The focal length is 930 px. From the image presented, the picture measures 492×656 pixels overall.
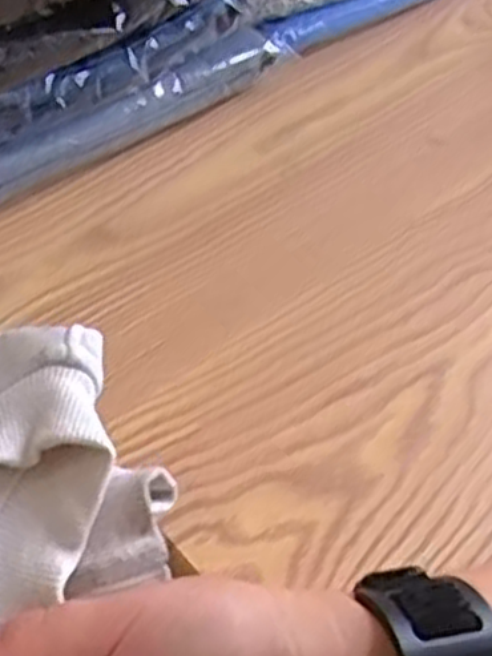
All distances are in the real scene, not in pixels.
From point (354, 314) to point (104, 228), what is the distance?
0.506ft

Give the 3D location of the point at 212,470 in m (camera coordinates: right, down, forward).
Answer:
(-0.016, 0.065, 0.446)

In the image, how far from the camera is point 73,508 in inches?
12.63

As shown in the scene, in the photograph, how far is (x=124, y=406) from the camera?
1.531ft

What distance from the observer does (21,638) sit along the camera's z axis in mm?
300

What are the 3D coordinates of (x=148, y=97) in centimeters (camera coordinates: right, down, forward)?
(-6.2, -14.5, 57.5)

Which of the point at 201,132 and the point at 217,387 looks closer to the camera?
the point at 217,387

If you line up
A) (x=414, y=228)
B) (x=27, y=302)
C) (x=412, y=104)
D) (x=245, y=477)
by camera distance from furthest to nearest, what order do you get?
1. (x=412, y=104)
2. (x=414, y=228)
3. (x=27, y=302)
4. (x=245, y=477)

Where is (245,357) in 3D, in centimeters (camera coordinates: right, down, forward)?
(-0.1, 1.4, 49.2)

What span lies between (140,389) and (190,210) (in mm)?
134

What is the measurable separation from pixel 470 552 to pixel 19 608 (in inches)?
8.05

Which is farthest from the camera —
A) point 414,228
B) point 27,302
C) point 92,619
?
point 414,228

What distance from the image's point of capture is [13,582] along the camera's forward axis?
316 mm

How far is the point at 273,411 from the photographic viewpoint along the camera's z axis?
1.542 feet

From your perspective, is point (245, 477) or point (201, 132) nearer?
point (245, 477)

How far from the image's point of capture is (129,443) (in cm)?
45.5

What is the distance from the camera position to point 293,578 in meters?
0.418

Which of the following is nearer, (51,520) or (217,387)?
(51,520)

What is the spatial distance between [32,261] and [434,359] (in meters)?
0.227

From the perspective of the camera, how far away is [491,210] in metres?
0.578

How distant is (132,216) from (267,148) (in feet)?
0.343

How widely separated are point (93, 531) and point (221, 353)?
7.02 inches

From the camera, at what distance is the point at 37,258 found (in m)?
0.529
